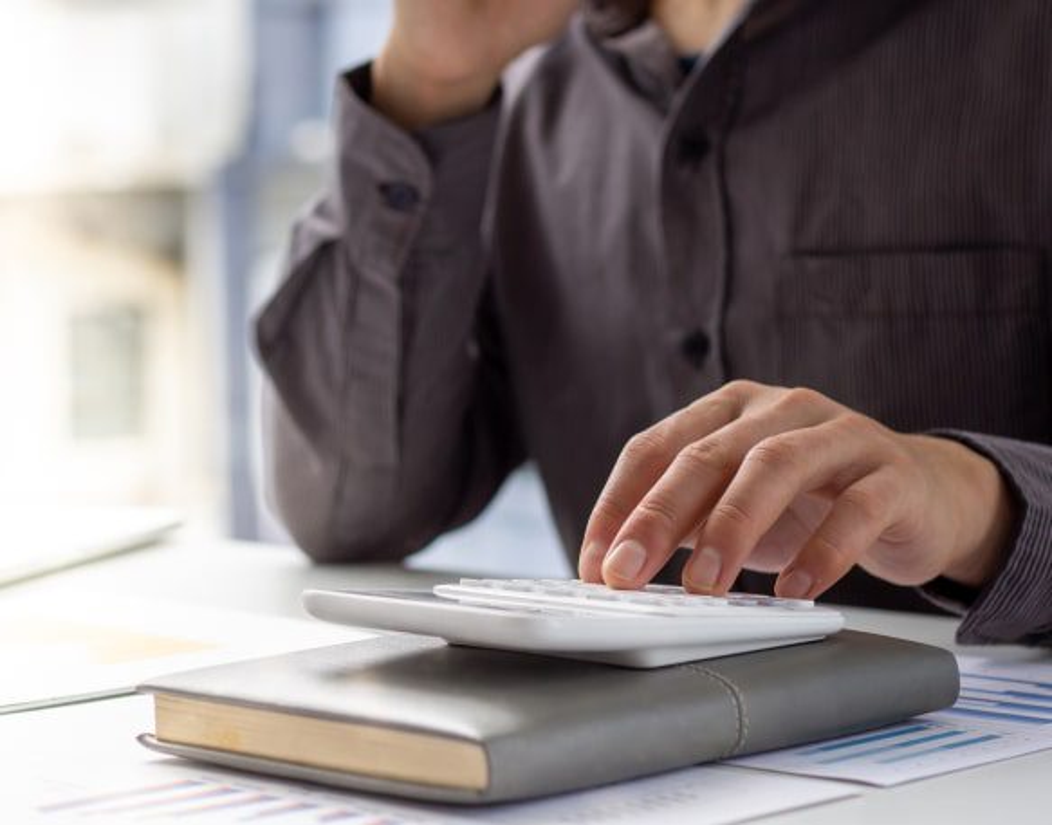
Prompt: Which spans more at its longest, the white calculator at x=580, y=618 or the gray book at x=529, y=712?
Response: The gray book.

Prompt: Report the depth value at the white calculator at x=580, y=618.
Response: Roughly 75.0 cm.

